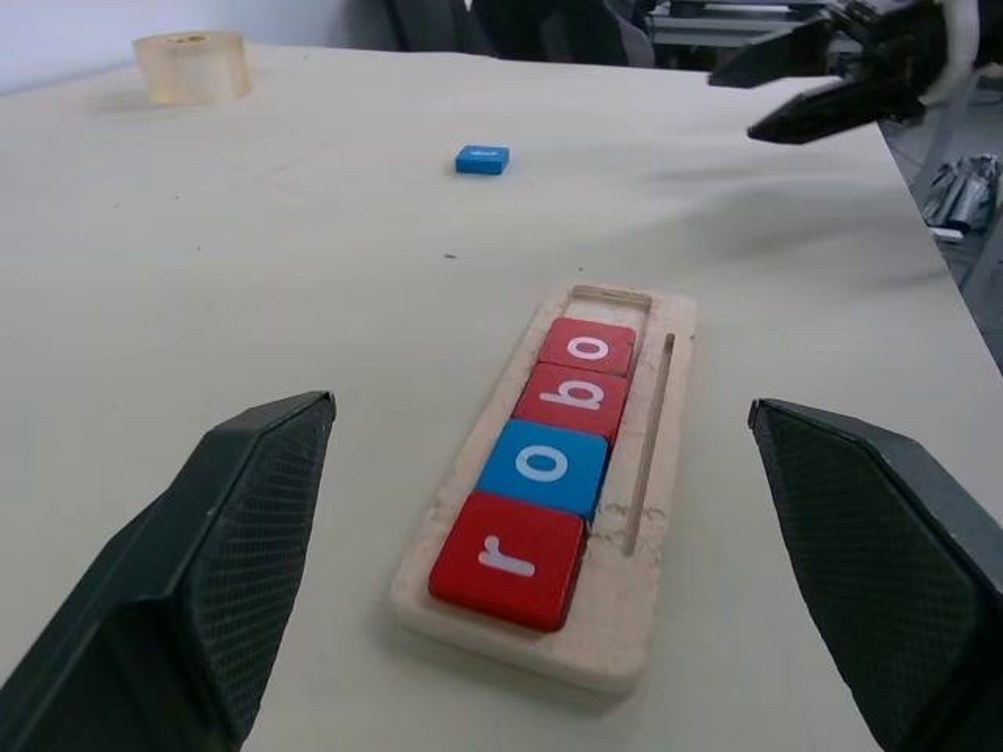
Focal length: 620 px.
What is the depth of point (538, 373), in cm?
19.5
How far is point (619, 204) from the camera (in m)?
0.336
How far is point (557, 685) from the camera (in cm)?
12.6
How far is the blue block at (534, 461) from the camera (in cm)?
16.2
